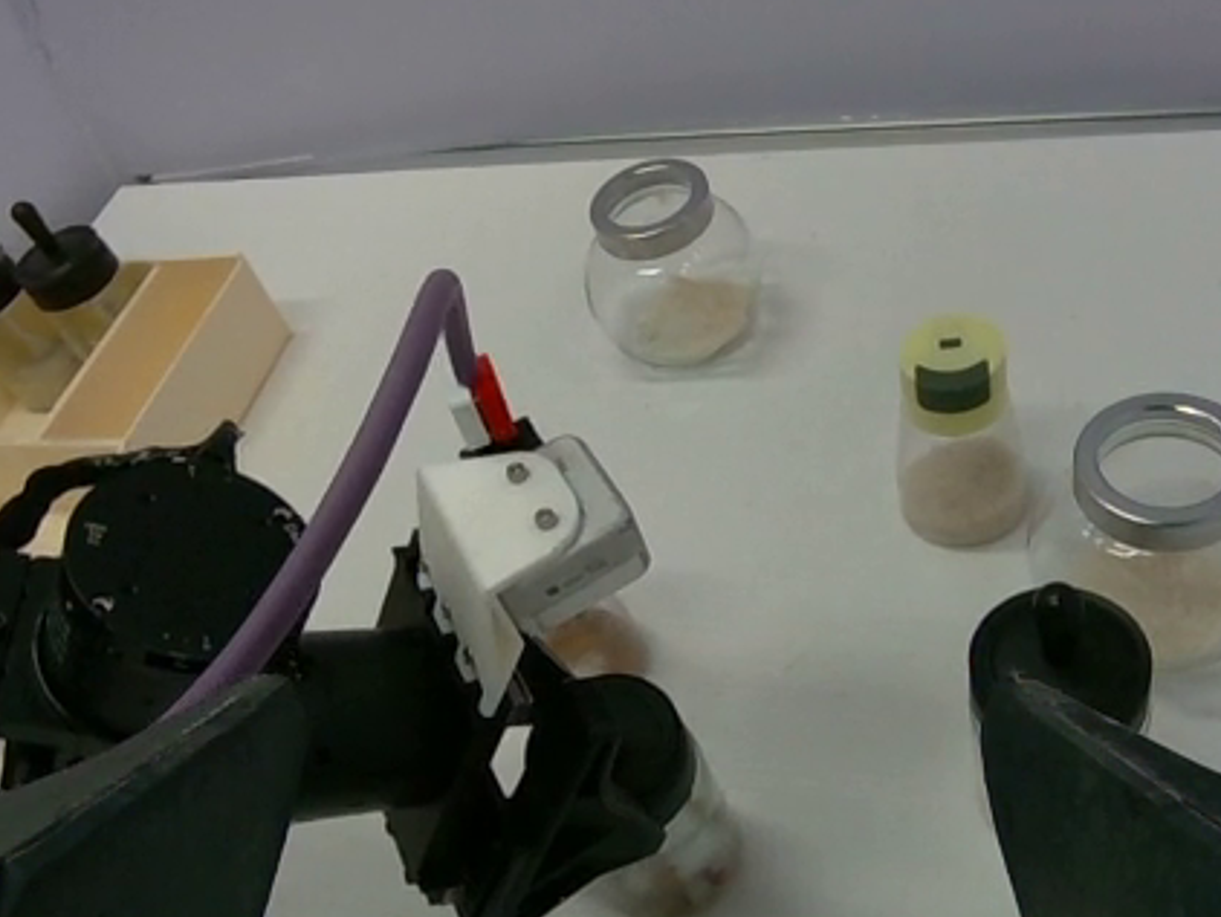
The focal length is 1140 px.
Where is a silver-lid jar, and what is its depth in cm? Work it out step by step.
Pixel: (675, 279)
Opposite edges: (671, 160), (671, 365)
Size in the image = 365 - 160 = 205 px
True size ≈ 11.8 cm
Distance from the camera = focal length * true size / size in the image = 1140 * 11.8 / 205 = 65.6 cm
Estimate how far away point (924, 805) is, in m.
0.49
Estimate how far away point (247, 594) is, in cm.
26.0
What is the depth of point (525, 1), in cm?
80.8
